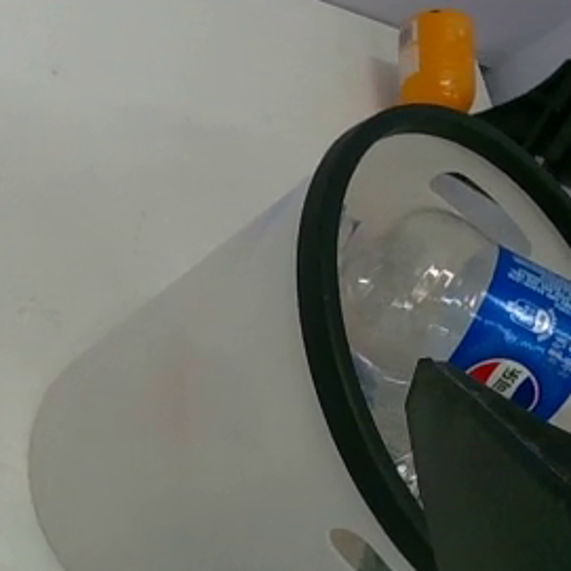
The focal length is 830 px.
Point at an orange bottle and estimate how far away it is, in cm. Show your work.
Location: (437, 43)
Edge pixels: (399, 61), (475, 61)
Apparent span = 475 − 399 = 76 px
Real span ≈ 6.2 cm
Distance = focal length × real span ÷ apparent span = 830 × 6.2 ÷ 76 = 67.7 cm
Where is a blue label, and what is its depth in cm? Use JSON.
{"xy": [532, 342], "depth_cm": 27.5}
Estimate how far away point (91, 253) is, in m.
0.502
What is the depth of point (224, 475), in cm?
29.1
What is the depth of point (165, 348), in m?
0.325
